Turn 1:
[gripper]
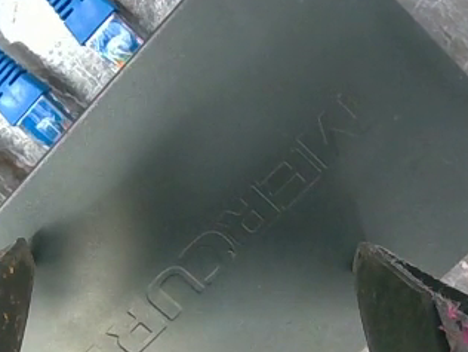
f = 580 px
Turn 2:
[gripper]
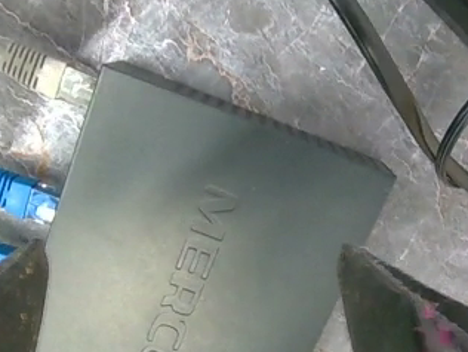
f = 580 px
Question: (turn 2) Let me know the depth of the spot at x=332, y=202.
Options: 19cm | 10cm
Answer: 19cm

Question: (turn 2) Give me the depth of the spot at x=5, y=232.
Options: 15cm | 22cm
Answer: 22cm

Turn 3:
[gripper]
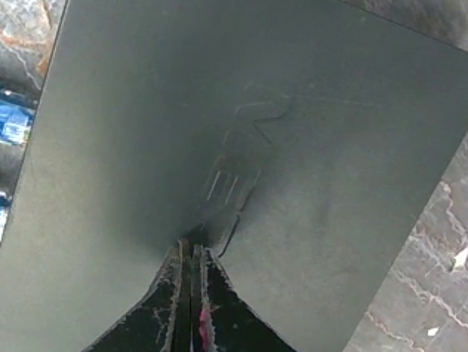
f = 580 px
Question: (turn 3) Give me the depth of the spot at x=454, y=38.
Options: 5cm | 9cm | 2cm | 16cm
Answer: 16cm

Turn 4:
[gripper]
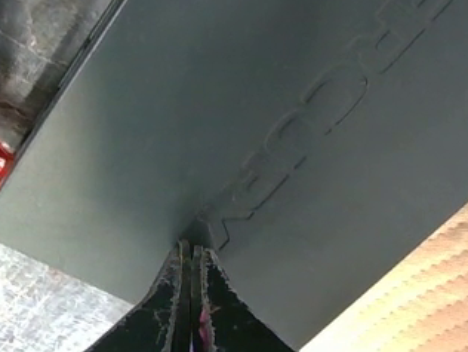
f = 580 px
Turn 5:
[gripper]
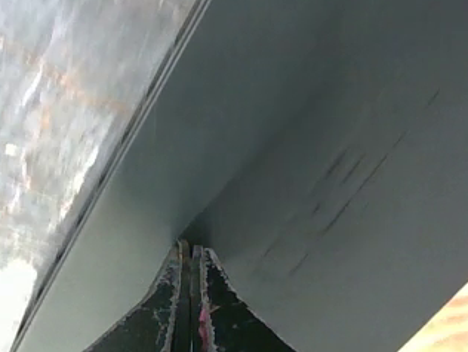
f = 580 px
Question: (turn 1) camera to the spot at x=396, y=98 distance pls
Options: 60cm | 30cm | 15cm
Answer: 15cm

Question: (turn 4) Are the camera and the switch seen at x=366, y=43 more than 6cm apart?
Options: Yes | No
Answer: Yes

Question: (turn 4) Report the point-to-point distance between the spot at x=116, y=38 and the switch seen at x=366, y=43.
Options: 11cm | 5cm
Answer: 5cm

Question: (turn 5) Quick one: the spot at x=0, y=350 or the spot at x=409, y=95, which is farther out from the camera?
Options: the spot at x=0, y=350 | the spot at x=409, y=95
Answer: the spot at x=0, y=350

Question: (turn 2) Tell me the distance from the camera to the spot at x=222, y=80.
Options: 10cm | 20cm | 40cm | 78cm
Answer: 20cm

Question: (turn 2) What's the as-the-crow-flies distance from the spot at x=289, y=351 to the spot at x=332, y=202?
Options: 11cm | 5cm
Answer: 5cm

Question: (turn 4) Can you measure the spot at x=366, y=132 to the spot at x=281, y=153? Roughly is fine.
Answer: 2cm

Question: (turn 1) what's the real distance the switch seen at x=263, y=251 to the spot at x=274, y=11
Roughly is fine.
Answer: 6cm

